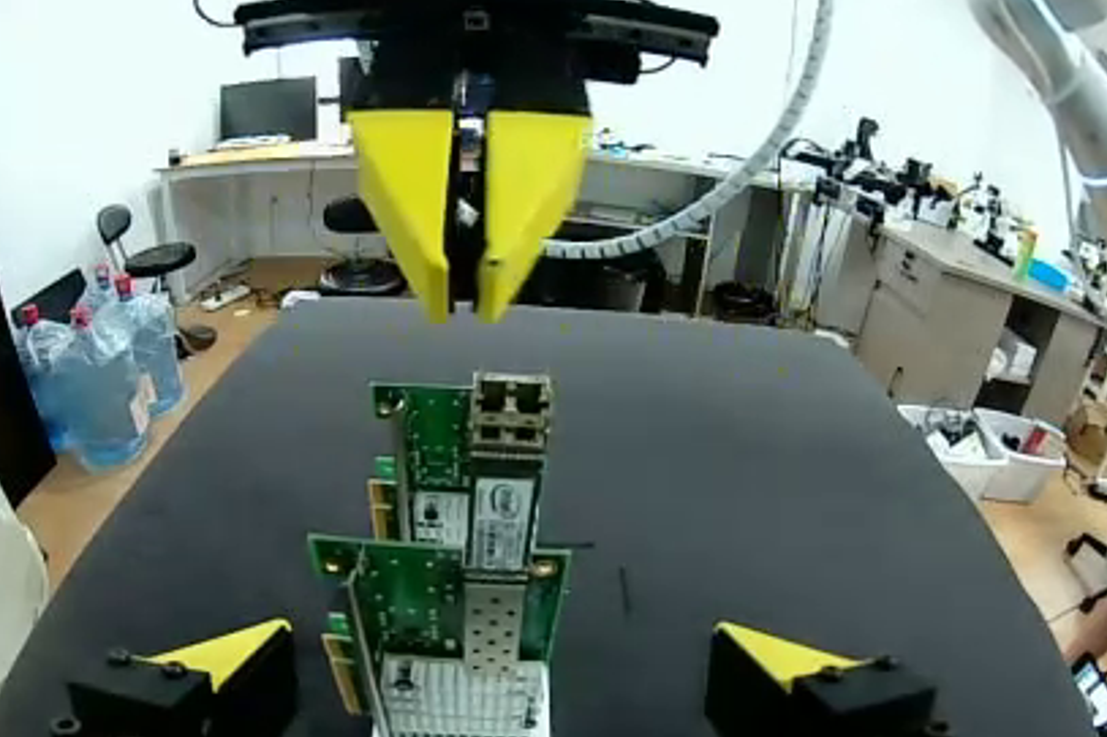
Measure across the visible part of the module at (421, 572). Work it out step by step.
True size ≈ 6.5 cm
Edges: (319, 572), (567, 572)
Size in the image = 567 - 319 = 248 px
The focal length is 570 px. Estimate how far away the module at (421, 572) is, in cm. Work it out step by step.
Distance from the camera = focal length * true size / size in the image = 570 * 6.5 / 248 = 14.9 cm
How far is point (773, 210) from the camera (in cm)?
238.7
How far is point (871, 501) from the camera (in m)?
0.381
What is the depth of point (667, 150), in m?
2.431
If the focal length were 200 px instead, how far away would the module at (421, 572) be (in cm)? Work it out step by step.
Distance from the camera = focal length * true size / size in the image = 200 * 6.5 / 248 = 5.2 cm
